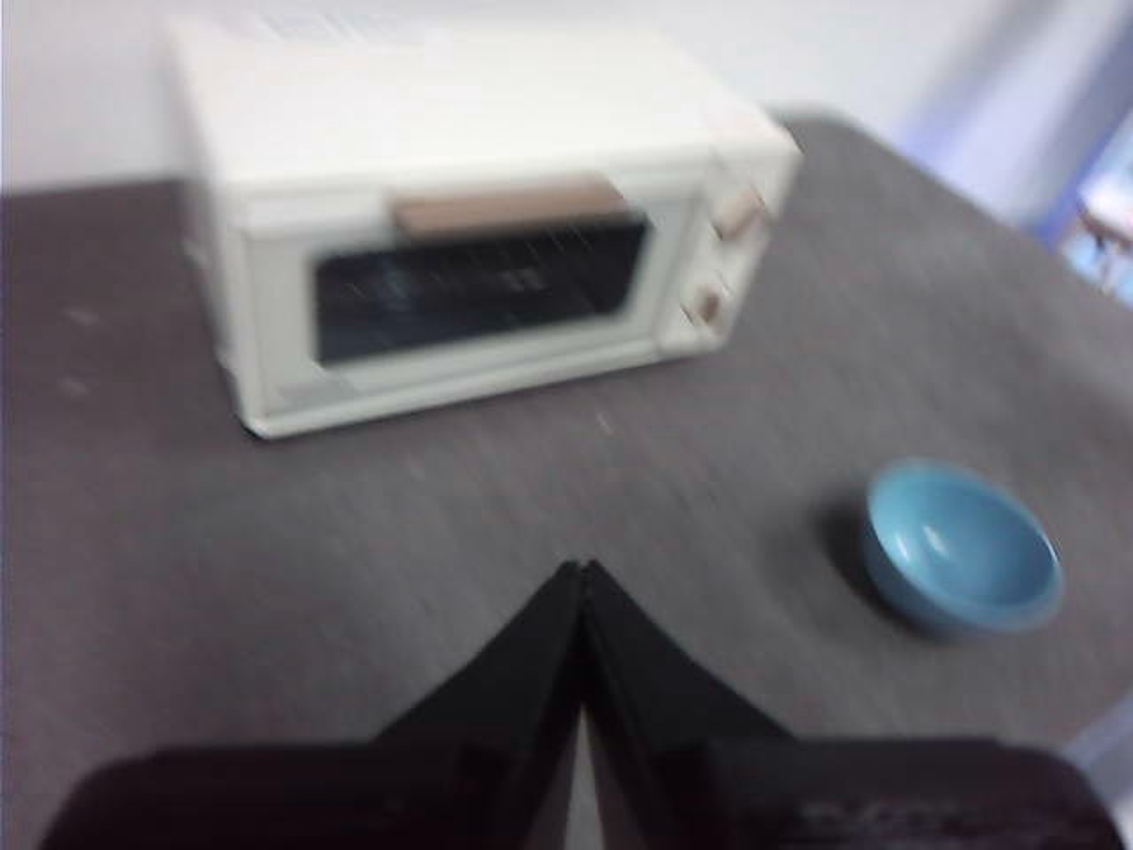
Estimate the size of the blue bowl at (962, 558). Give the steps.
Actual size ≈ 11.6 cm
Edge pixels: (864, 547), (1050, 547)
Apparent size = 1050 - 864 = 186 px
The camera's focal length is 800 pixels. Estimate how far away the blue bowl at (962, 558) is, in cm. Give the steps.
Depth = focal length × actual size / apparent size = 800 × 11.6 / 186 = 49.9 cm
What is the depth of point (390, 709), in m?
0.420
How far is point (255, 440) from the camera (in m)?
0.527
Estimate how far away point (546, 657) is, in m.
0.096
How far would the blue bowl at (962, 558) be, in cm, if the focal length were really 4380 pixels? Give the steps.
Depth = focal length × actual size / apparent size = 4380 × 11.6 / 186 = 273.2 cm
